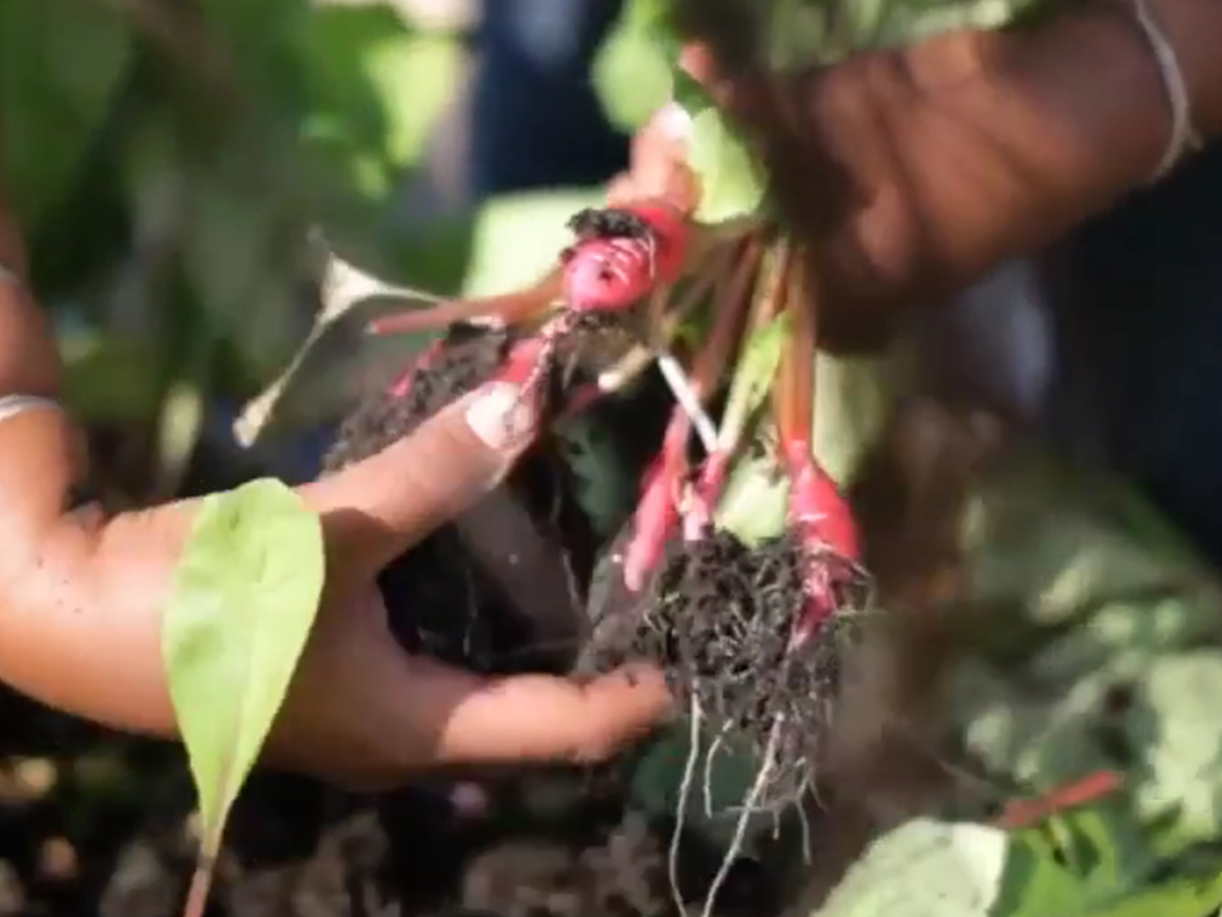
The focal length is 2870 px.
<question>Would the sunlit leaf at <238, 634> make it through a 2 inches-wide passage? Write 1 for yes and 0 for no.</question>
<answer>1</answer>
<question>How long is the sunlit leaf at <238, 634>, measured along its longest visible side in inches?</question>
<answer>around 3.1 inches</answer>
